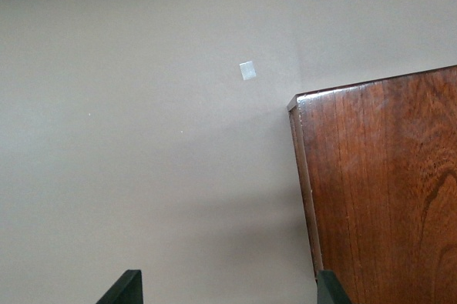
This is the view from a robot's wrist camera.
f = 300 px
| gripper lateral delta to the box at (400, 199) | right by 18.5 cm |
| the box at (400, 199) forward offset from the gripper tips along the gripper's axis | 18.0 cm |
